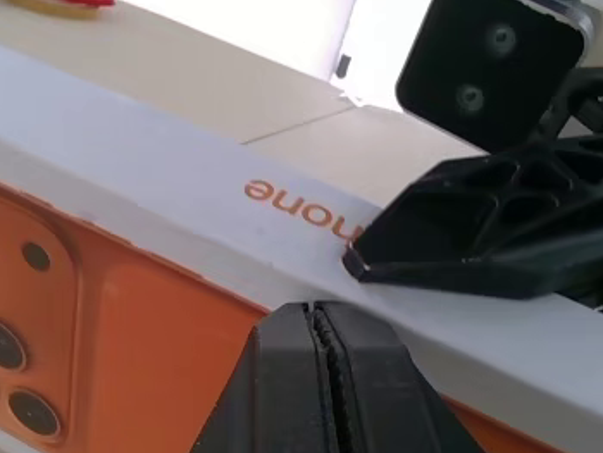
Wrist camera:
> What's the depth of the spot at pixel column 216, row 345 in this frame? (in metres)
I'd say 0.124 metres.
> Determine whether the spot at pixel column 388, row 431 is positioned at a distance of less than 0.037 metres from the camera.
no
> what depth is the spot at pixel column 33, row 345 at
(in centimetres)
The spot at pixel column 33, row 345 sits about 14.5 centimetres away.
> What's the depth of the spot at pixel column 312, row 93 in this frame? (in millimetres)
Close to 721 millimetres.
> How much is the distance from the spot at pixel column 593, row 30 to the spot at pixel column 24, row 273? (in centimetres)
About 13.7 centimetres.
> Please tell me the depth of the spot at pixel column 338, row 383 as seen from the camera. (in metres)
About 0.074 metres.
